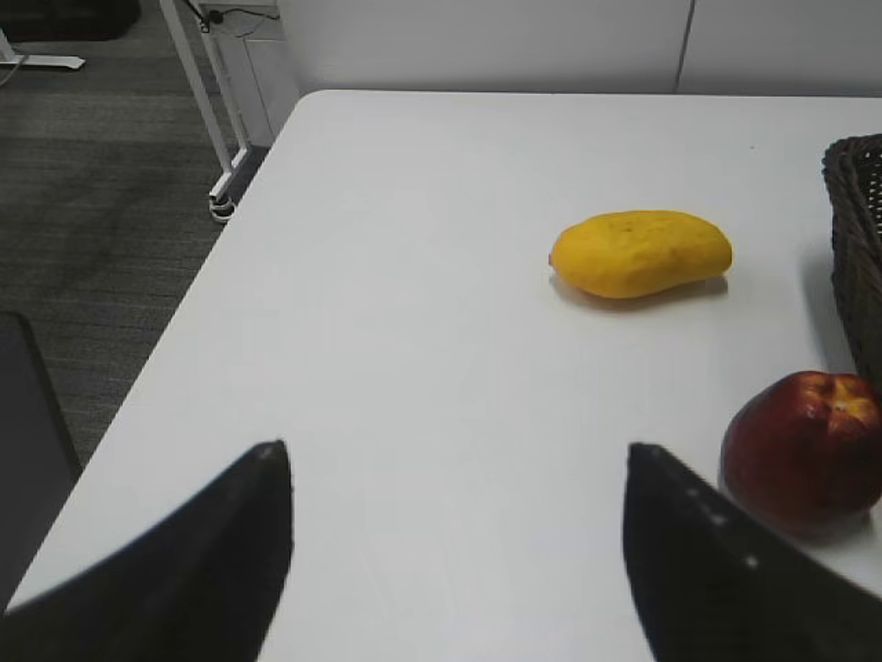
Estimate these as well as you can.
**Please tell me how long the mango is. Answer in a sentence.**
The physical length of the mango comes to roughly 12.1 centimeters.

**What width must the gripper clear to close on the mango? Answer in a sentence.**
For the mango, the width is 6.2 centimeters.

